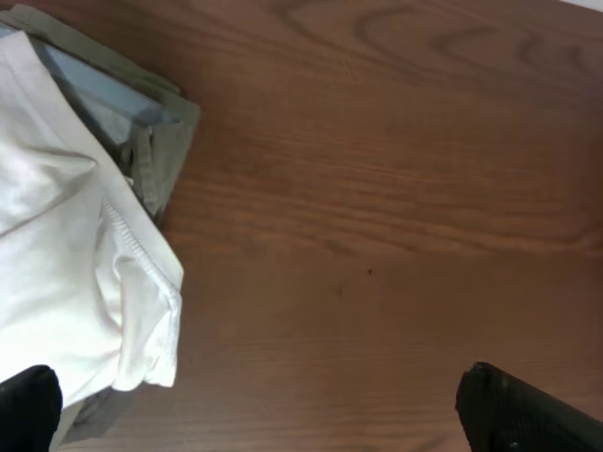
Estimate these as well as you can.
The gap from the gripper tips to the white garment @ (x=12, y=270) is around 0.19m.
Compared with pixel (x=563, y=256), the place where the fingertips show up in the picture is lower.
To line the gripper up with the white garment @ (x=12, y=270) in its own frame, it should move 0.13m left and 0.04m down.
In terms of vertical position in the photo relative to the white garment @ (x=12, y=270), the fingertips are further down.
